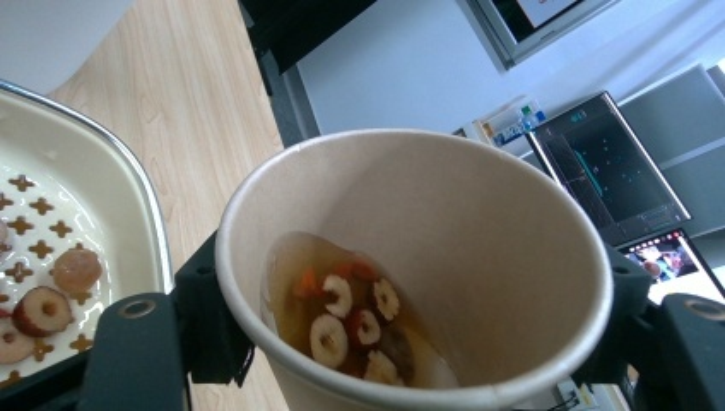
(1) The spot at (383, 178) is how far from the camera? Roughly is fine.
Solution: 11 centimeters
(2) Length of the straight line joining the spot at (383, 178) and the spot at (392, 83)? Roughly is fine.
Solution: 153 centimeters
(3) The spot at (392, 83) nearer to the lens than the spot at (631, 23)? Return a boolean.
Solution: false
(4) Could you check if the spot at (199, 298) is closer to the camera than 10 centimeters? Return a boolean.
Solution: true
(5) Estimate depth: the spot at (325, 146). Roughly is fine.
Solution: 10 centimeters
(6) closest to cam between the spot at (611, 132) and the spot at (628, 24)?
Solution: the spot at (628, 24)
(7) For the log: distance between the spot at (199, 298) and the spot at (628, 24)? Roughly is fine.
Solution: 147 centimeters
